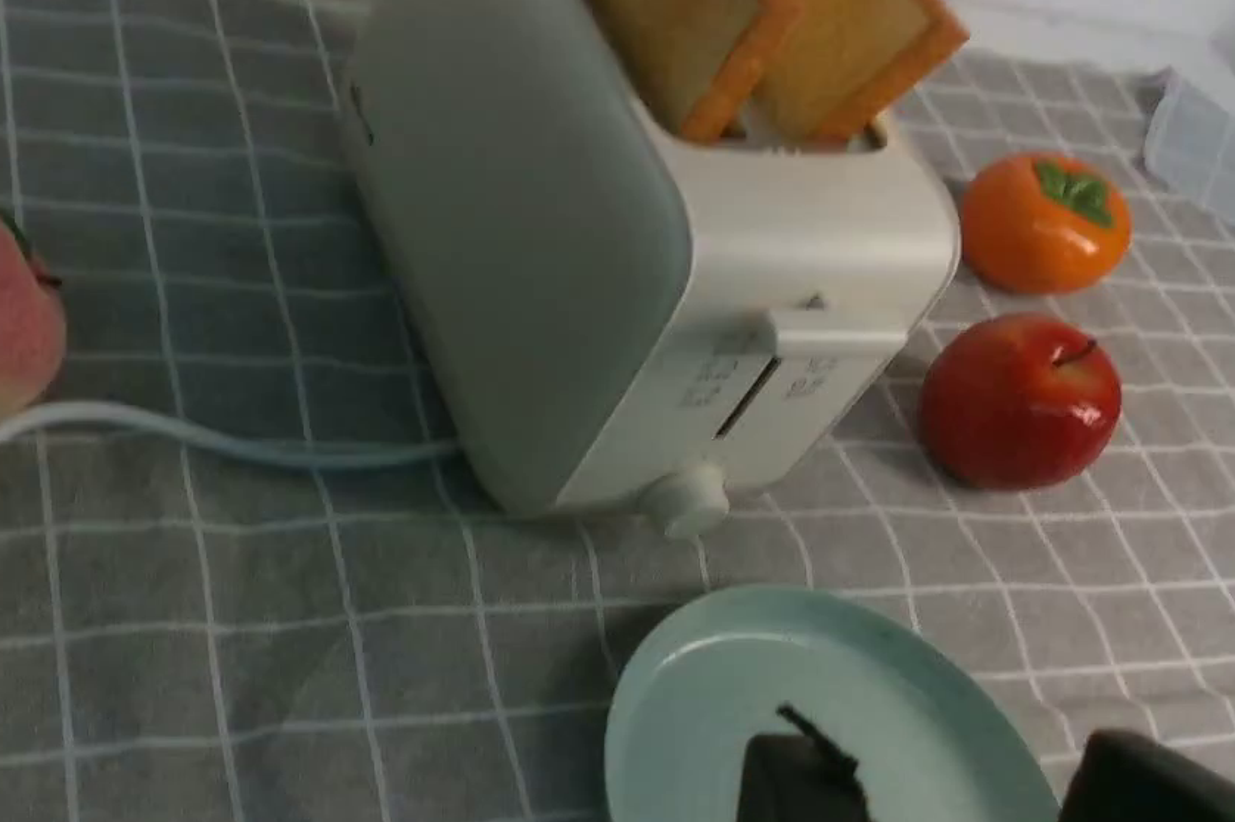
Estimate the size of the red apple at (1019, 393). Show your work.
Physical size: about 7.5 cm
Edges: (1019, 314), (1019, 489)
Size in pixels = 489 - 314 = 175 px
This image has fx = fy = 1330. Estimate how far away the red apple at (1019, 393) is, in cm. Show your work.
Distance from the camera = focal length * physical size / size in pixels = 1330 * 7.5 / 175 = 57.0 cm
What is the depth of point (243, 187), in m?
0.558
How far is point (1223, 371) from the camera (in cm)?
72.6
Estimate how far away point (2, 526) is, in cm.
43.2
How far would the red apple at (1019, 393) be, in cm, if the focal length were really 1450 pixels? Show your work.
Distance from the camera = focal length * physical size / size in pixels = 1450 * 7.5 / 175 = 62.1 cm
